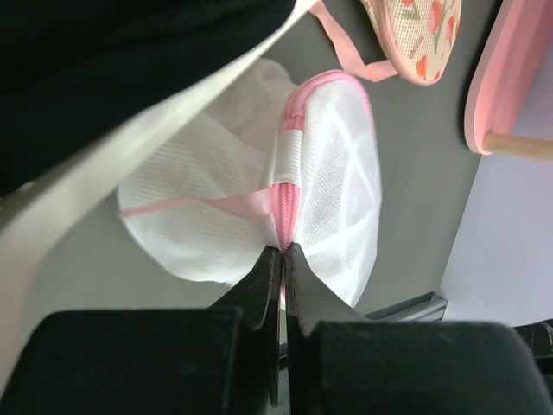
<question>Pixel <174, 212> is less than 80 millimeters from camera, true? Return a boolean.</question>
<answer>False</answer>
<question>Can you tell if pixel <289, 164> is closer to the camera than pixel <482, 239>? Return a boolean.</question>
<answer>True</answer>
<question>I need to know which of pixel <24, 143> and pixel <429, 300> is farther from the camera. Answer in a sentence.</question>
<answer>I think pixel <429, 300>.</answer>
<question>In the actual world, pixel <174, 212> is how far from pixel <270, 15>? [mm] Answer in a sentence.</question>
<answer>The distance is about 108 millimeters.</answer>
